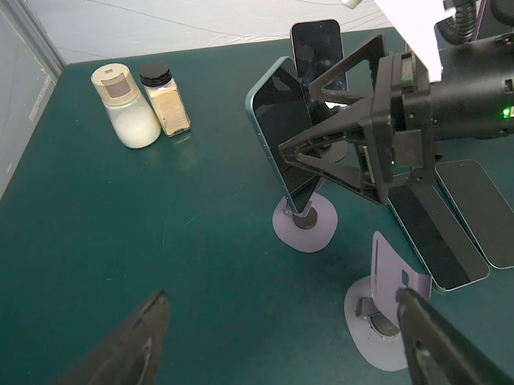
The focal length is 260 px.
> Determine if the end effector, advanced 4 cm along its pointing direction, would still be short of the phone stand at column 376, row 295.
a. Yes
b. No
a
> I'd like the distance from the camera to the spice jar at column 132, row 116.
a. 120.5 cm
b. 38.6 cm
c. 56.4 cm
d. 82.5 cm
b
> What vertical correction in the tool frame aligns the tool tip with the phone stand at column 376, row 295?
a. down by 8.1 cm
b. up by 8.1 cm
a
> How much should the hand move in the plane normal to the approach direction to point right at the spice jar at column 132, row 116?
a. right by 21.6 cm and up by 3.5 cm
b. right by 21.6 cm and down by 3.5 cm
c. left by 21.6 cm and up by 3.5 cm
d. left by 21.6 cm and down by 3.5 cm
d
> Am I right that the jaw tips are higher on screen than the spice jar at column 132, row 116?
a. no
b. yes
a
